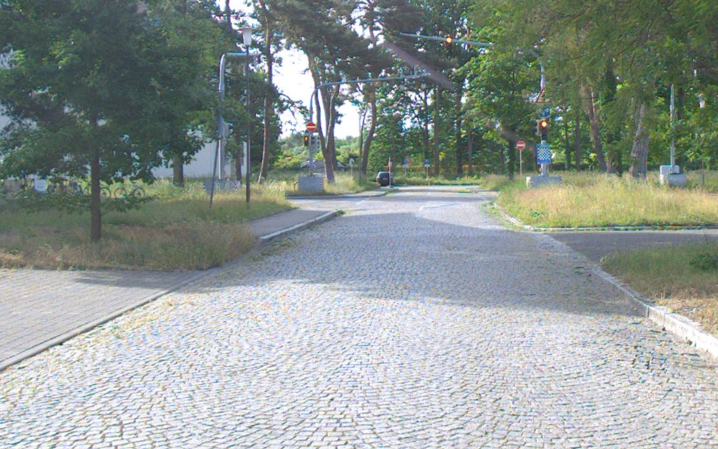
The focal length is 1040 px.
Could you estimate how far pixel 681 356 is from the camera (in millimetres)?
8353

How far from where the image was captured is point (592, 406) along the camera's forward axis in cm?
681

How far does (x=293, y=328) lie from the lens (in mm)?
10227

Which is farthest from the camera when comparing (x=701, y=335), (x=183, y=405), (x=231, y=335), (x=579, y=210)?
(x=579, y=210)

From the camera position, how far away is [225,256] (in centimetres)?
1844

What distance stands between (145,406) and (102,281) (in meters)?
9.03

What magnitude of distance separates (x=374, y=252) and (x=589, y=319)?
8.75 metres

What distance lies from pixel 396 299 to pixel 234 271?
5.73m

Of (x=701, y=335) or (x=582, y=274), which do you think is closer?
(x=701, y=335)

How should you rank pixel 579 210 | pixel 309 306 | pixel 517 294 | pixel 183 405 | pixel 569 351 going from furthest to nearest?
pixel 579 210 → pixel 517 294 → pixel 309 306 → pixel 569 351 → pixel 183 405

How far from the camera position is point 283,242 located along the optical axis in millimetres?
23630

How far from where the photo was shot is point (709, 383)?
7.41 metres

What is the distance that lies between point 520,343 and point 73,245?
1330cm

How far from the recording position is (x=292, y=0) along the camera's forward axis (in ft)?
231

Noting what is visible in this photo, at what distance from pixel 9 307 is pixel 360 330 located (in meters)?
5.25

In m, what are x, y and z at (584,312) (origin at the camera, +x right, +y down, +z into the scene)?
(2.52, 0.93, 11.42)

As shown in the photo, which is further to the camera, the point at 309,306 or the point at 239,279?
the point at 239,279

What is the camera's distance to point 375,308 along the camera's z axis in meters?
11.4

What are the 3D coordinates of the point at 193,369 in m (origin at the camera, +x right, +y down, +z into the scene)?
(-1.29, 1.09, 8.37)

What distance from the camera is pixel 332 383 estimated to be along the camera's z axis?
7.66 m

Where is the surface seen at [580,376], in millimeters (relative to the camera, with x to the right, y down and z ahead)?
(1655, 1087, 7694)

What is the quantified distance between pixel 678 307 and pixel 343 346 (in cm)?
383

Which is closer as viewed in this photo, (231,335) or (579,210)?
(231,335)
